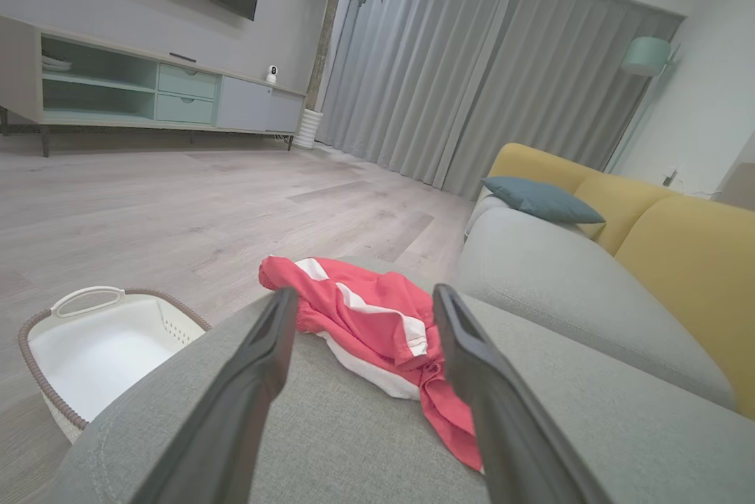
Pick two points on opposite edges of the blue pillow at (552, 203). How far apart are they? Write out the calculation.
Actual span ~ 64.7 cm
Opposite edges: (482, 180), (605, 221)
Span in pixels = sqrt((605 - 482)**2 + (221 - 180)**2) = 130 px
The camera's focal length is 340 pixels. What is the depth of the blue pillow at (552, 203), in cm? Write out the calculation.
Distance from the camera = focal length * actual span / span in pixels = 340 * 64.7 / 130 = 169.2 cm
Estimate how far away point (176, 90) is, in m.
1.828
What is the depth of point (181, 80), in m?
1.824
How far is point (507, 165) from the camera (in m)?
2.791
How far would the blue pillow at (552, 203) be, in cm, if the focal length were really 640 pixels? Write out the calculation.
Distance from the camera = focal length * actual span / span in pixels = 640 * 64.7 / 130 = 318.5 cm
